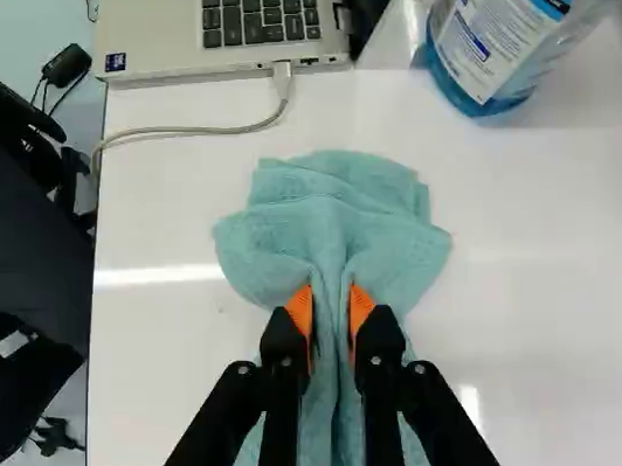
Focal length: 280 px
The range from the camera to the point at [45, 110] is 118.2 cm.
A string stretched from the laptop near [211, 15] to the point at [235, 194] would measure 16.5 cm.
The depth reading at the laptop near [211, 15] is 26.1 cm.
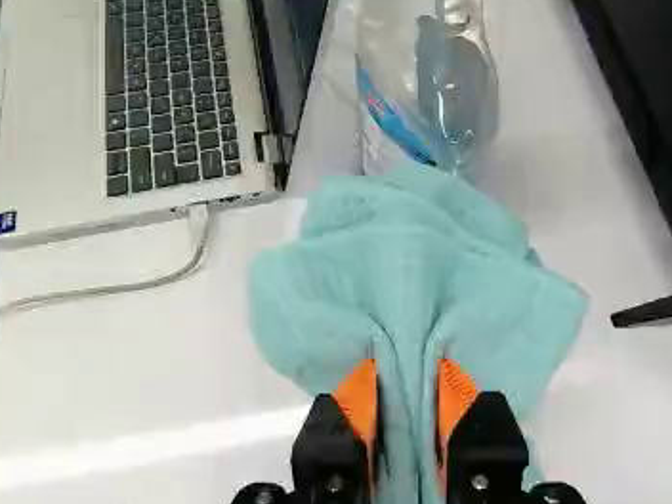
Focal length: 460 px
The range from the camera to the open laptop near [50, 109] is 42.5 cm.
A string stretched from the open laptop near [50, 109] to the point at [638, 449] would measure 52.2 cm.
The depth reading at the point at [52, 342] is 34.7 cm.
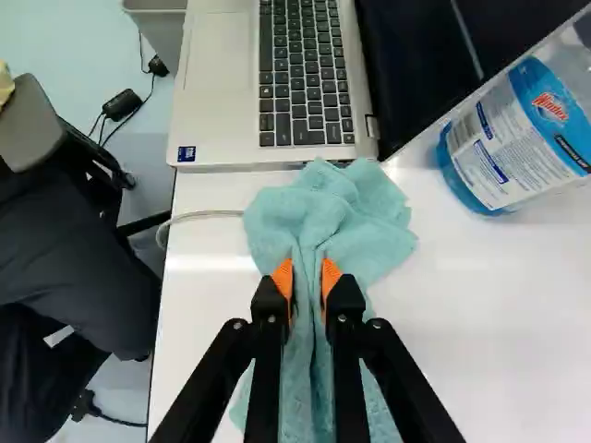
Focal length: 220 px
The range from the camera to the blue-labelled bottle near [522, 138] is 15.8 cm.
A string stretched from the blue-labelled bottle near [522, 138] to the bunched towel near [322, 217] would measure 15.8 cm.
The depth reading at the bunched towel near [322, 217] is 19.0 cm.
